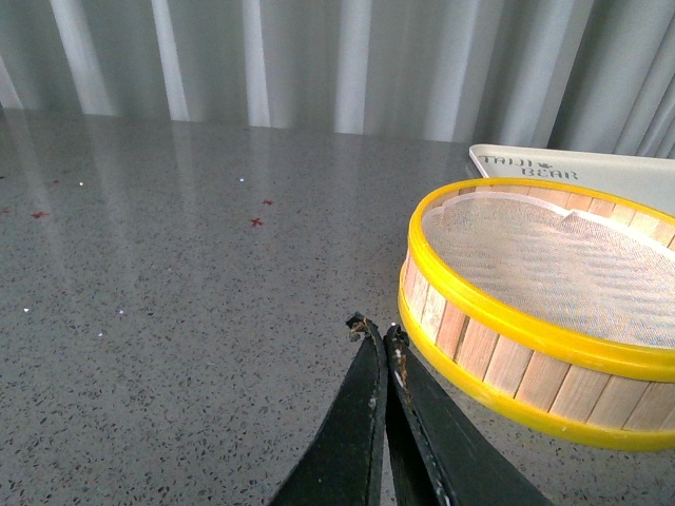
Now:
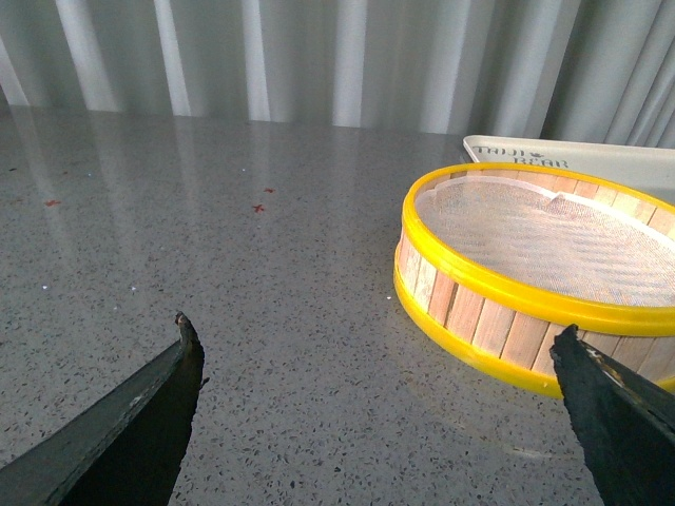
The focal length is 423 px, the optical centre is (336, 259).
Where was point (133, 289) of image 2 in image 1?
[121, 312]
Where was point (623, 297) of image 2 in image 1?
[646, 329]
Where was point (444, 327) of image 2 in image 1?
[453, 361]
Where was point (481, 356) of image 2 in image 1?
[494, 395]
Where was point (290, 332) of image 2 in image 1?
[287, 364]
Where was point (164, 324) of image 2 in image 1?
[152, 353]
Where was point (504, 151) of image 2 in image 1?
[511, 161]
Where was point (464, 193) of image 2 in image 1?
[473, 209]
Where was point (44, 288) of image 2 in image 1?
[26, 311]
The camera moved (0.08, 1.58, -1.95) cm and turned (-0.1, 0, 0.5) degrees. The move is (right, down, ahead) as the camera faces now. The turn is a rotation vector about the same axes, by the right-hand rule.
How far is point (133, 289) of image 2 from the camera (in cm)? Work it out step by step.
In image 1: (121, 312)
Lens distortion: small
Corrected for the turn = (121, 312) rotated by (0.1, 0, -0.5) degrees = (122, 313)
Disparity in y = 313 - 289 = 24 px
Pixels from centre = 313 - 259 = 54 px
Depth = (focal length * move down - pixels from centre * move ahead) / disparity = (423 * 1.58 - 54 * (-1.95)) / 24 = (668.34 - (-105.3)) / 24 = 773.64 / 24 = 32.2 cm
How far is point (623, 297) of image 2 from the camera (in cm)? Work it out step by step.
In image 1: (646, 329)
Lens distortion: small
Corrected for the turn = (646, 329) rotated by (0.1, 0, -0.5) degrees = (647, 326)
Disparity in y = 326 - 297 = 29 px
Pixels from centre = 326 - 259 = 67 px
Depth = (focal length * move down - pixels from centre * move ahead) / disparity = (423 * 1.58 - 67 * (-1.95)) / 29 = (668.34 - (-130.65)) / 29 = 798.99 / 29 = 27.6 cm
